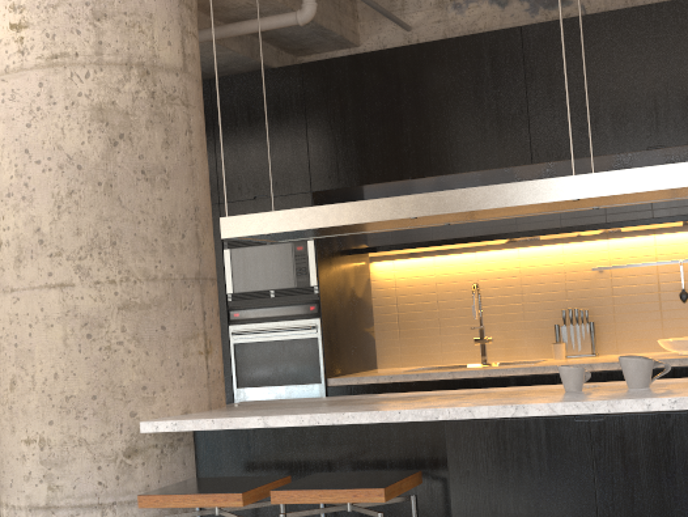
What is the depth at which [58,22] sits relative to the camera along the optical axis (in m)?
5.03

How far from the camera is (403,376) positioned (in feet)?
24.1

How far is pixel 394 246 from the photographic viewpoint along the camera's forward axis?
26.3ft

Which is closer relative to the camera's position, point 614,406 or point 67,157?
point 614,406

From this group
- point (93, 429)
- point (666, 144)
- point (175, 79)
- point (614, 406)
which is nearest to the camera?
point (614, 406)

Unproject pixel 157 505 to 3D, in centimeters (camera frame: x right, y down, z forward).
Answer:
(-71, 95, 441)

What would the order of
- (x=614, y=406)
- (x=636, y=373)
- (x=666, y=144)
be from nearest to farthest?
(x=614, y=406) → (x=636, y=373) → (x=666, y=144)

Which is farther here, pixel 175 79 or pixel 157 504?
pixel 175 79

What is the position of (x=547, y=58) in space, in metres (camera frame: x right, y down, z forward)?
(1.22, -1.20, 7.04)

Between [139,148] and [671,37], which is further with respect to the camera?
[671,37]

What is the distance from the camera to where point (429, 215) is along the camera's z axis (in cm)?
464

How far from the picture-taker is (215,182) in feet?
25.7

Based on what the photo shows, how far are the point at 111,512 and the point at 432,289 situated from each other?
3868mm

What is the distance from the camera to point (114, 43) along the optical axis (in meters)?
5.08

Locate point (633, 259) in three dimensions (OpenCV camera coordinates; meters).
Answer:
(1.94, 0.01, 7.82)

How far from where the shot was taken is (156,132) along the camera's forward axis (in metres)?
5.15

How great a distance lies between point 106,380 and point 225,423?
611 millimetres

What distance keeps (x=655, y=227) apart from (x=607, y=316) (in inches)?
27.0

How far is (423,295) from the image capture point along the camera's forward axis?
8344 mm

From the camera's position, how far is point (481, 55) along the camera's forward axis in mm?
7192

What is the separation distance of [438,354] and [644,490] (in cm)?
421

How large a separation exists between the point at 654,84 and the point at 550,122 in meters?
0.64

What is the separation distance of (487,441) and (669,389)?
749 millimetres
